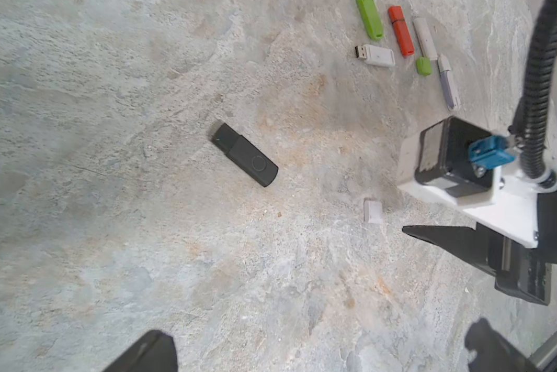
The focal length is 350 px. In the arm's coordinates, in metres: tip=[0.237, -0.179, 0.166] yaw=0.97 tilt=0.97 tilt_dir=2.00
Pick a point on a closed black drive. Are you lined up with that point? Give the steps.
Closed black drive: at (245, 154)
Where the gripper would land if lowered vertically: (173, 300)
Gap right in the image ≈ 0.036 m
Gap up in the image ≈ 0.089 m
Image right, in the arm's axes = (cos(yaw), sin(yaw)) = (cos(0.97), sin(0.97)) = (0.565, 0.825)
Image up, in the arm's axes = (-sin(yaw), cos(yaw)) = (-0.825, 0.565)
Move = gap right × image right + gap up × image up = 0.036 × (0.565, 0.825) + 0.089 × (-0.825, 0.565) = (-0.053, 0.080) m
Goal = tip + move = (0.237, -0.179) + (-0.053, 0.080) = (0.184, -0.099) m
Length of the move = √((-0.053)² + 0.080²) = 0.096 m
Lined up (within 0.02 m)? 0.096 ≥ 0.02, so no
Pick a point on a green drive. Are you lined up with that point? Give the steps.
Green drive: at (368, 10)
Where the gripper would land if lowered vertically: (173, 300)
Gap right in the image ≈ 0.159 m
Gap up in the image ≈ 0.254 m
Image right, in the arm's axes = (cos(yaw), sin(yaw)) = (cos(0.97), sin(0.97)) = (0.565, 0.825)
Image up, in the arm's axes = (-sin(yaw), cos(yaw)) = (-0.825, 0.565)
Move = gap right × image right + gap up × image up = 0.159 × (0.565, 0.825) + 0.254 × (-0.825, 0.565) = (-0.120, 0.275) m
Goal = tip + move = (0.237, -0.179) + (-0.120, 0.275) = (0.117, 0.096) m
Length of the move = √((-0.120)² + 0.275²) = 0.300 m
Lined up (within 0.02 m)? 0.300 ≥ 0.02, so no
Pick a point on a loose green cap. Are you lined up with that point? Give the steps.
Loose green cap: at (423, 65)
Where the gripper would land if lowered vertically: (173, 300)
Gap right in the image ≈ 0.245 m
Gap up in the image ≈ 0.223 m
Image right, in the arm's axes = (cos(yaw), sin(yaw)) = (cos(0.97), sin(0.97)) = (0.565, 0.825)
Image up, in the arm's axes = (-sin(yaw), cos(yaw)) = (-0.825, 0.565)
Move = gap right × image right + gap up × image up = 0.245 × (0.565, 0.825) + 0.223 × (-0.825, 0.565) = (-0.046, 0.328) m
Goal = tip + move = (0.237, -0.179) + (-0.046, 0.328) = (0.191, 0.149) m
Length of the move = √((-0.046)² + 0.328²) = 0.331 m
Lined up (within 0.02 m)? 0.331 ≥ 0.02, so no
